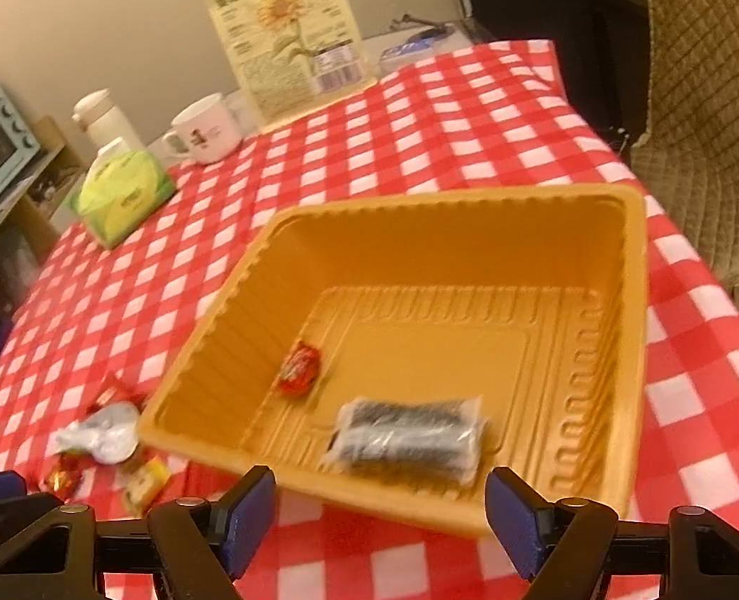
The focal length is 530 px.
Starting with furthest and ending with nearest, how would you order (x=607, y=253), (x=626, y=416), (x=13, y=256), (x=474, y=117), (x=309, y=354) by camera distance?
(x=13, y=256)
(x=474, y=117)
(x=309, y=354)
(x=607, y=253)
(x=626, y=416)

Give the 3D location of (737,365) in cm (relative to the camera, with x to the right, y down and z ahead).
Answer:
(21.0, 3.3, 24.8)

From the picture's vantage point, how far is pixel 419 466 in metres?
0.268

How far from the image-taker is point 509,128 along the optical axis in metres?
0.517

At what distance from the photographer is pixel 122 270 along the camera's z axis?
0.621 m

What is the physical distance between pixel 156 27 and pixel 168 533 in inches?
59.82

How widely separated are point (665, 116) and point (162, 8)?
49.32 inches

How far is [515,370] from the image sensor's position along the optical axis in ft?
1.006

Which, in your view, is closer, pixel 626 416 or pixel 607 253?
pixel 626 416

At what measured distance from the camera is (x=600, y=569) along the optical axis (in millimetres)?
66

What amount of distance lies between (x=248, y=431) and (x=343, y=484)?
149 mm

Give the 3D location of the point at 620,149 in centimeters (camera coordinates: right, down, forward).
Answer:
(44.9, -28.1, 85.8)

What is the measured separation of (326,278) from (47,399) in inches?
13.48

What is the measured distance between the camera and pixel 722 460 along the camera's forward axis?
21.8 centimetres

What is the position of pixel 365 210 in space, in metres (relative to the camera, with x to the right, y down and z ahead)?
(-0.003, -0.064, 0.372)

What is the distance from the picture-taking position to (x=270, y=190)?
0.596 metres

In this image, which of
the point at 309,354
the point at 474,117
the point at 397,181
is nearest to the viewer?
the point at 309,354

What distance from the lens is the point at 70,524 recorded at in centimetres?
7.5

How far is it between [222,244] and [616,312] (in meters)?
0.422

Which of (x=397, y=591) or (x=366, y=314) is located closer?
(x=397, y=591)

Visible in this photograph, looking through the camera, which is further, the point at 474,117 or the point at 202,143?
the point at 202,143

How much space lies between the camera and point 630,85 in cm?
200.8

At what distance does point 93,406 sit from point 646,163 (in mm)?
990
